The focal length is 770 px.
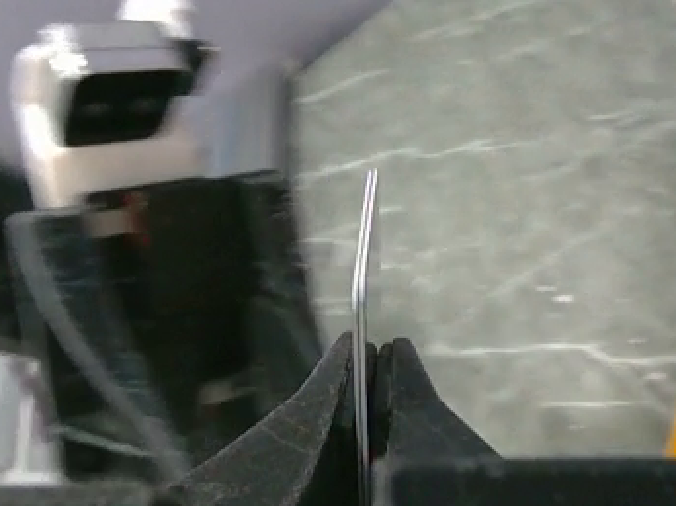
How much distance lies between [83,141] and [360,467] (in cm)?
22.0

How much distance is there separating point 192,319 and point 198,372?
0.02 meters

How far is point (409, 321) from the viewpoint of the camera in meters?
0.47

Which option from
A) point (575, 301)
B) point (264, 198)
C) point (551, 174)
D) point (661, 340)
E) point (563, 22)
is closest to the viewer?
point (264, 198)

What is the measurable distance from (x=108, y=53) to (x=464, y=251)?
25.9 cm

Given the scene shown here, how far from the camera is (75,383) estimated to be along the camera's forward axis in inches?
10.93

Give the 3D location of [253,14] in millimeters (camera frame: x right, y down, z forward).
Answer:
(-74, -210, 686)

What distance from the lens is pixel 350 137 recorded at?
0.59m

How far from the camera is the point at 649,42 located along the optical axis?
410 millimetres

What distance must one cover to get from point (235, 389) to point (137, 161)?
0.307 ft

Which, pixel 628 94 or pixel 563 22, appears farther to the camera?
pixel 563 22

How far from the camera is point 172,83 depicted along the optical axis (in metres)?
0.27

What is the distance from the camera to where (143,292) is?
27.9 centimetres

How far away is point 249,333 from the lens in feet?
0.97

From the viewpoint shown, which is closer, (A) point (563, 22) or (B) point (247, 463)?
(B) point (247, 463)

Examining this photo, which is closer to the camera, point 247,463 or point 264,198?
point 247,463

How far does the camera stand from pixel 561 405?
0.37 m

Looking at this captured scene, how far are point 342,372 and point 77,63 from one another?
0.17 m

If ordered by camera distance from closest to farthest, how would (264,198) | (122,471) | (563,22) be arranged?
(122,471) → (264,198) → (563,22)

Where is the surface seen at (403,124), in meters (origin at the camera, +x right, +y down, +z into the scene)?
(0.047, -0.092, 0.548)

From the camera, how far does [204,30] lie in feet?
2.30

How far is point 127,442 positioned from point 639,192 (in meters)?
0.27

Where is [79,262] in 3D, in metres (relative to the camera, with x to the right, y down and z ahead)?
(-0.084, 0.003, 0.260)
